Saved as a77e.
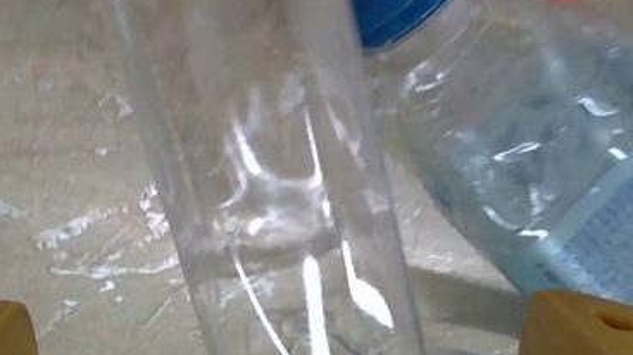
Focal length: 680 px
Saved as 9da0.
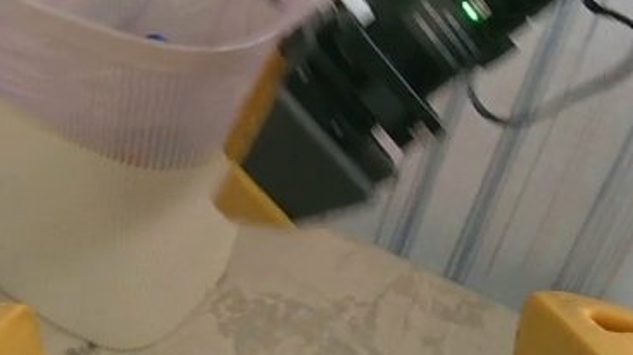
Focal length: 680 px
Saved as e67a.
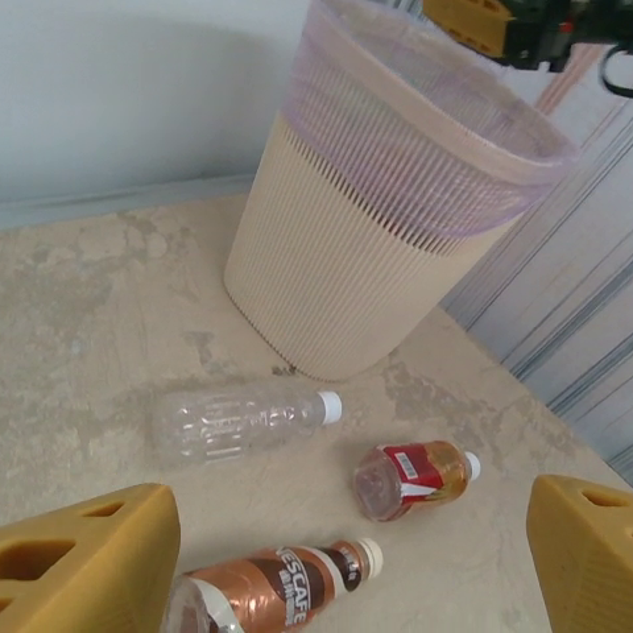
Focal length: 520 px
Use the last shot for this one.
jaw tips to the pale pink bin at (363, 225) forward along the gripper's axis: 34 cm
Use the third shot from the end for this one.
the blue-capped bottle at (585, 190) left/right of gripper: right
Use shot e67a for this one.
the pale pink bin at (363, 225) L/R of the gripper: right
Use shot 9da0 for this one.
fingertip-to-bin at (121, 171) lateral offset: left 11 cm
